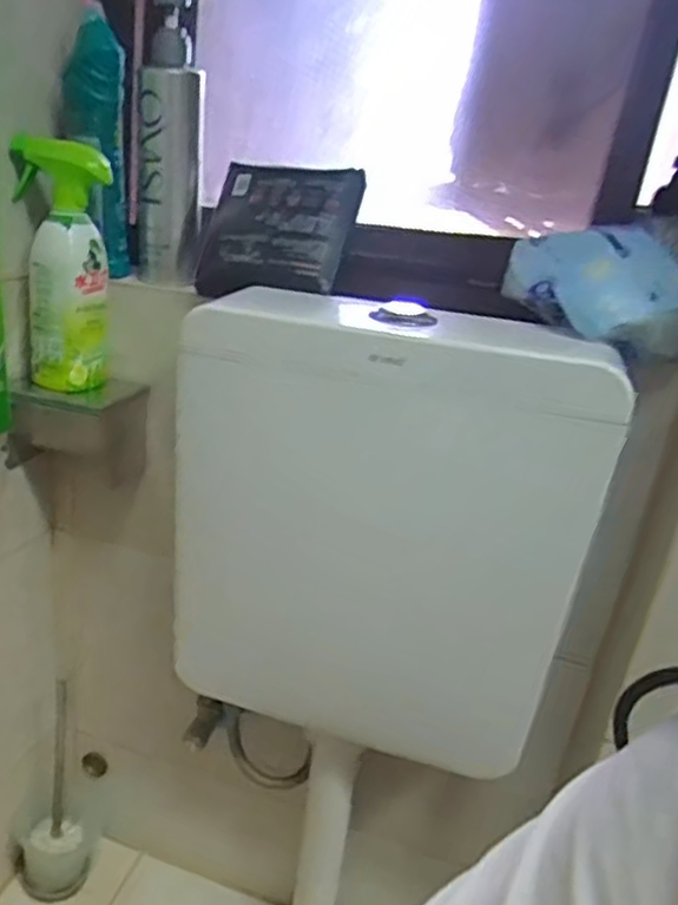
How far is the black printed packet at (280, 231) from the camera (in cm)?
74.5
